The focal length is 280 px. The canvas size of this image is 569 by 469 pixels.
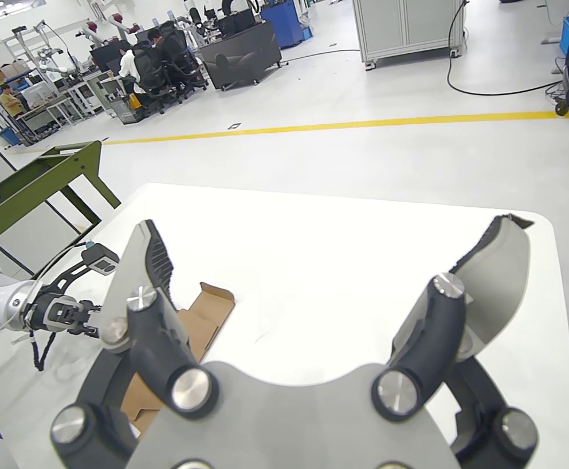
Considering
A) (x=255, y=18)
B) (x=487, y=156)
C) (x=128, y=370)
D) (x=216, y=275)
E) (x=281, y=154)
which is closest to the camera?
(x=128, y=370)

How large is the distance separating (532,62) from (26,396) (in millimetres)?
3108

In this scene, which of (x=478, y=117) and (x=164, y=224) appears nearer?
(x=164, y=224)

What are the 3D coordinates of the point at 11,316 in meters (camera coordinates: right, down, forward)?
(-0.399, 0.120, 0.416)

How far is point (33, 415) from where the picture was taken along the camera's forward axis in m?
0.455

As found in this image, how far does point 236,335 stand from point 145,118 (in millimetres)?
4616

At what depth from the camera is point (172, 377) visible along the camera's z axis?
6.7cm

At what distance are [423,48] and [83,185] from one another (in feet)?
11.595

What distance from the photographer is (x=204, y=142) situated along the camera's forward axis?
2.649 meters

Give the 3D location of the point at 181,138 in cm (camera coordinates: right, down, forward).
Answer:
(-113.7, -105.3, 295.9)

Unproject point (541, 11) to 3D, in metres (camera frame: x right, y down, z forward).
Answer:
(2.929, -2.511, 2.404)

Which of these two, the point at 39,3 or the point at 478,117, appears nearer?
the point at 478,117

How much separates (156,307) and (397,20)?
9.976ft

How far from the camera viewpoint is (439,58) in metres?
2.322

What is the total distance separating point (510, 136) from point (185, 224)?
66.08 inches

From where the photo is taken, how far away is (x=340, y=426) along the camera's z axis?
0.055 meters

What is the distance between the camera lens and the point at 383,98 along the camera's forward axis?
6.894 feet

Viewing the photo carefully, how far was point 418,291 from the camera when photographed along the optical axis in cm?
36.5

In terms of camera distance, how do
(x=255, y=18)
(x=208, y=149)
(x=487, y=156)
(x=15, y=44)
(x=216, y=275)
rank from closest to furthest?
(x=216, y=275) → (x=487, y=156) → (x=208, y=149) → (x=255, y=18) → (x=15, y=44)

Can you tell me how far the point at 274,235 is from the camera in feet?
1.752

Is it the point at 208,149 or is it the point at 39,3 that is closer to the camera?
the point at 208,149

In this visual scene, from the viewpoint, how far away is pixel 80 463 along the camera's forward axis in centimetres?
5.9

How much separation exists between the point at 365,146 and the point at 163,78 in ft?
11.550
